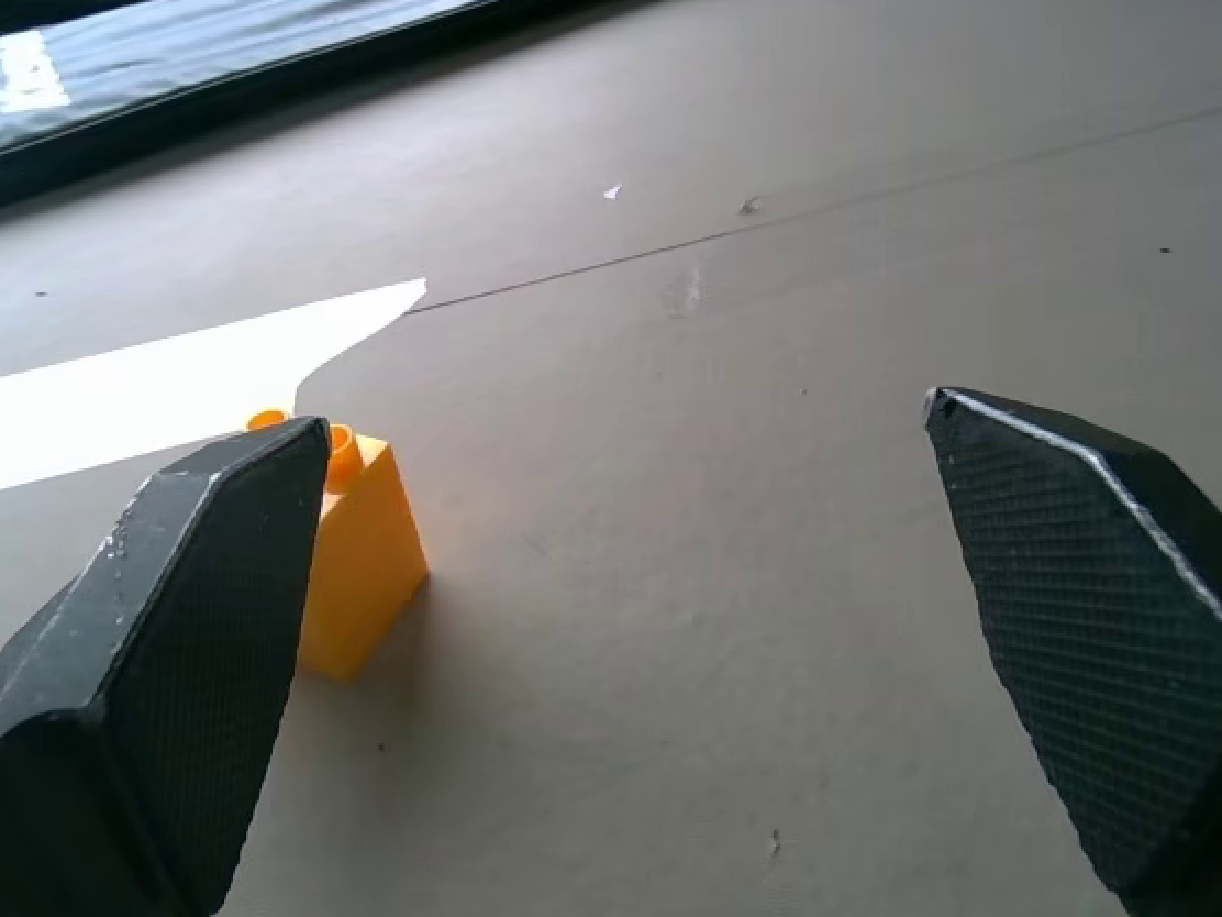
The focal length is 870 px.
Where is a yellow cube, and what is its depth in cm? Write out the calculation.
Position in the image: (361, 542)
Opposite edges: (354, 675), (388, 442)
Apparent span = √((388 - 354)² + (675 - 442)²) = 235 px
Physical span ≈ 4.5 cm
Distance = focal length × physical span / apparent span = 870 × 4.5 / 235 = 16.7 cm
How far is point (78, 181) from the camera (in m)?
0.44
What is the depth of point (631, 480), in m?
0.20
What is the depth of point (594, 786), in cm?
13.7
